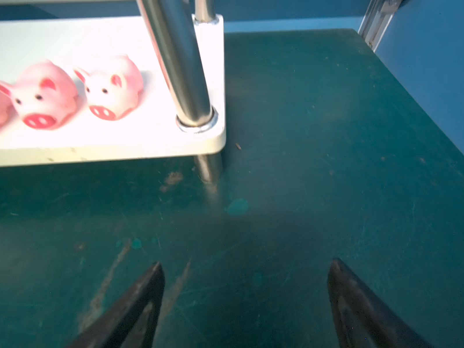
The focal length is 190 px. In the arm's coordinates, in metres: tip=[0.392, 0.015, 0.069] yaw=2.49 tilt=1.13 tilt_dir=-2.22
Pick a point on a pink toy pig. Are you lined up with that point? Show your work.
Pink toy pig: pixel (43, 93)
Where the gripper would land if lowered straight down: (239, 287)
Error right in the image ≈ -0.127 m
Error up in the image ≈ 0.092 m
Image right, in the arm's axes = (cos(yaw), sin(yaw)) = (cos(2.49), sin(2.49)) = (-0.795, 0.606)
Image up, in the arm's axes = (-sin(yaw), cos(yaw)) = (-0.606, -0.795)
Move = error right × image right + error up × image up = -0.127 × (-0.795, 0.606) + 0.092 × (-0.606, -0.795) = (0.045, -0.150) m
Target = tip + move = (0.392, 0.015) + (0.045, -0.150) = (0.437, -0.135) m
Length of the move = √(0.045² + (-0.150)²) = 0.157 m
Lined up (within 0.02 m)? 0.157 ≥ 0.02, so no
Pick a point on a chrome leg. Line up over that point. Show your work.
Chrome leg: pixel (207, 162)
Where the gripper would land if lowered straight down: (239, 287)
Error right in the image ≈ -0.026 m
Error up in the image ≈ 0.081 m
Image right, in the arm's axes = (cos(yaw), sin(yaw)) = (cos(2.49), sin(2.49)) = (-0.795, 0.606)
Image up, in the arm's axes = (-sin(yaw), cos(yaw)) = (-0.606, -0.795)
Move = error right × image right + error up × image up = -0.026 × (-0.795, 0.606) + 0.081 × (-0.606, -0.795) = (-0.028, -0.080) m
Target = tip + move = (0.392, 0.015) + (-0.028, -0.080) = (0.364, -0.065) m
Length of the move = √((-0.028)² + (-0.080)²) = 0.085 m
Already lined up (within 0.02 m)? 0.085 ≥ 0.02, so no
